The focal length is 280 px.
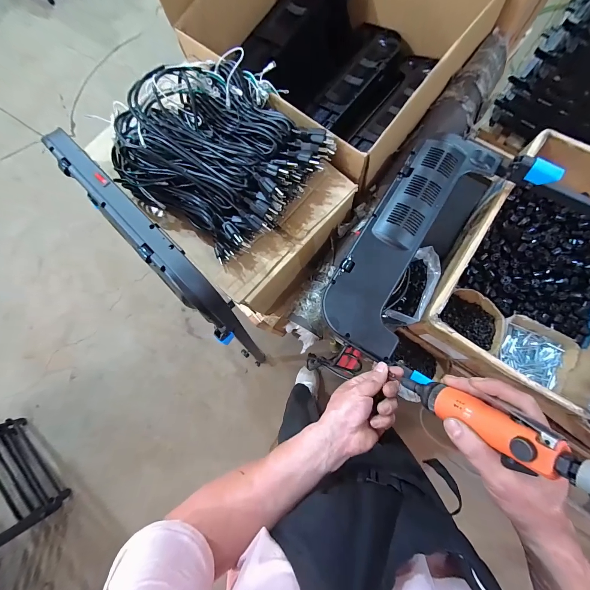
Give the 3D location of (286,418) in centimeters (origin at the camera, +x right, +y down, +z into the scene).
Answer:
(-3.2, 44.6, 101.0)

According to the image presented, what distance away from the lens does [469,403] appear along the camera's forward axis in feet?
1.016

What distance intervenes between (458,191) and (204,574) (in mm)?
1034

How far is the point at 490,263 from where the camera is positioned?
2.346 ft

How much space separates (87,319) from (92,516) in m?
0.986

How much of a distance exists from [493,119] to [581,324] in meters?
1.323

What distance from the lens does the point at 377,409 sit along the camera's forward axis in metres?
0.415

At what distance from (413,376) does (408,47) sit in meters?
0.958

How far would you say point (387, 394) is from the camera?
416 millimetres

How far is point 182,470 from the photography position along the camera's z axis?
1.403m

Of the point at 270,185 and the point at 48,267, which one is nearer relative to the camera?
the point at 270,185

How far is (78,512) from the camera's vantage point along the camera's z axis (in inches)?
55.17

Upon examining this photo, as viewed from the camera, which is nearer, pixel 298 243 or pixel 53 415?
pixel 298 243

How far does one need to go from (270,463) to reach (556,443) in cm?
32.0

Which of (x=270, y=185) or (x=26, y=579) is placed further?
(x=26, y=579)

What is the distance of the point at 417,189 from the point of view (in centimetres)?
56.7

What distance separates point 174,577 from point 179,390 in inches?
52.59

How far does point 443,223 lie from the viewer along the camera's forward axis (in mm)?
910

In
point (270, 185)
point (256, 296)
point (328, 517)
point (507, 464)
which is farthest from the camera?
point (256, 296)

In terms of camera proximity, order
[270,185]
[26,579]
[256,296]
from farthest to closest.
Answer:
[26,579] → [256,296] → [270,185]

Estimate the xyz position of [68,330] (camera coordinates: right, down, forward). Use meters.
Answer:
(-1.273, 0.199, 1.576)

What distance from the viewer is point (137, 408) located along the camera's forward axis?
4.765ft

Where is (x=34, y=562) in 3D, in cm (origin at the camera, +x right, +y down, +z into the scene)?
(-130.2, 133.6, 140.2)
